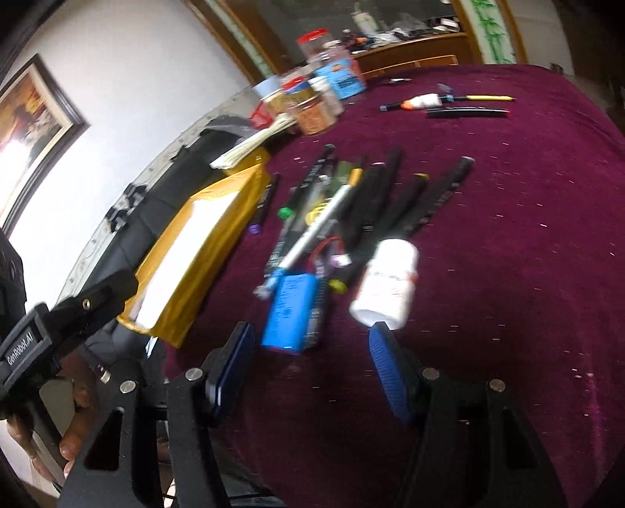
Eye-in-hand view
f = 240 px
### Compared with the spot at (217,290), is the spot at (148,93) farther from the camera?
yep

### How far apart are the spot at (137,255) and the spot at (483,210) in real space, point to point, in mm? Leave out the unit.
1385

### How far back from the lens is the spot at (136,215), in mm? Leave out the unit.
1045

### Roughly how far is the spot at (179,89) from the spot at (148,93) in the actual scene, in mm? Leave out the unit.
249

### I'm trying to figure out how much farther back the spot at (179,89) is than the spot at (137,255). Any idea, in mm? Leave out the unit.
168

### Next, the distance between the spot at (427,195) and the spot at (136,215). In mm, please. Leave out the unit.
1382

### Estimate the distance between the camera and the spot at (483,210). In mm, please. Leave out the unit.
164

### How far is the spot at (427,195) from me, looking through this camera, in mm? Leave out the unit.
192

